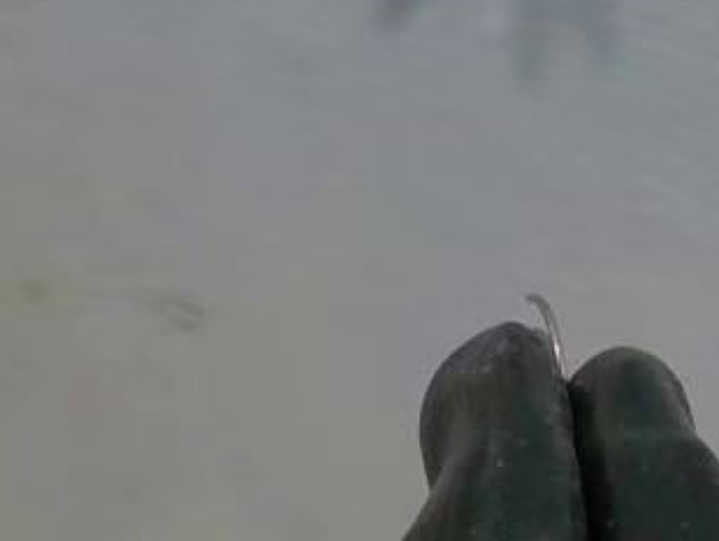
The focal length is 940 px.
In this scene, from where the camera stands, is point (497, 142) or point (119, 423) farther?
point (119, 423)

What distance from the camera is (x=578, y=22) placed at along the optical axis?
1.012 ft

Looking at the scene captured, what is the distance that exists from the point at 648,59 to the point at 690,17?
0.02 meters

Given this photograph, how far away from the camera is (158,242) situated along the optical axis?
16.20 inches

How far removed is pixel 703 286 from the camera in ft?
1.03

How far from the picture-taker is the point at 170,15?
37.4 centimetres

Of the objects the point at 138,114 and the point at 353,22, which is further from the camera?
the point at 138,114

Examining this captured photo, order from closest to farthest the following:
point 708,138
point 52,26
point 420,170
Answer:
point 708,138 → point 420,170 → point 52,26

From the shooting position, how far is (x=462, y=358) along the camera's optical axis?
0.10 metres

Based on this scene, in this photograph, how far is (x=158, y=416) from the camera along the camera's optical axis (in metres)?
0.44

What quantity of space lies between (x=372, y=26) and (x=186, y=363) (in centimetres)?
17.3

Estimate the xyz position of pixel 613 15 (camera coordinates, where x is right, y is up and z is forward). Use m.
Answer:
(0.083, 0.083, 0.303)

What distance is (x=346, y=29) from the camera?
345 mm

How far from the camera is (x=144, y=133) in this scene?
39.7 cm

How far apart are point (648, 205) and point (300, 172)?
0.440ft

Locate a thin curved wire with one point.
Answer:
(548,321)

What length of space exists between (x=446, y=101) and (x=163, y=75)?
11.8 cm

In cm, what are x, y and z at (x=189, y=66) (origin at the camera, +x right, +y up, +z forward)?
(-6.4, 7.7, 37.8)
